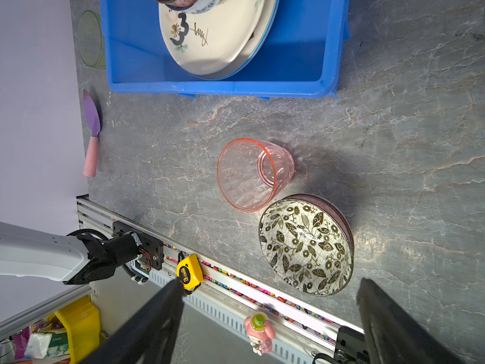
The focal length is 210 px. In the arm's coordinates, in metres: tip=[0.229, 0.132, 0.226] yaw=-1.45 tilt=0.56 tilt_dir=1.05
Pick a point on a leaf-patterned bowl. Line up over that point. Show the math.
Leaf-patterned bowl: pixel (307, 248)
Going straight down, the gripper lands at: (326, 208)
Gap right in the picture ≈ -0.035 m
Gap up in the picture ≈ -0.074 m
Picture right, in the arm's axes = (cos(yaw), sin(yaw)) = (cos(-1.45), sin(-1.45)) = (0.121, -0.993)
Picture up, in the arm's axes = (-sin(yaw), cos(yaw)) = (0.993, 0.121)
Move = gap right · picture right + gap up · picture up = -0.035 · (0.121, -0.993) + (-0.074) · (0.993, 0.121) = (-0.078, 0.026) m
Goal = tip + move = (0.229, 0.132) + (-0.078, 0.026) = (0.151, 0.158) m
Length of the move = √((-0.078)² + 0.026²) = 0.082 m
Lined up before the move (within 0.02 m)? 0.082 ≥ 0.02, so no
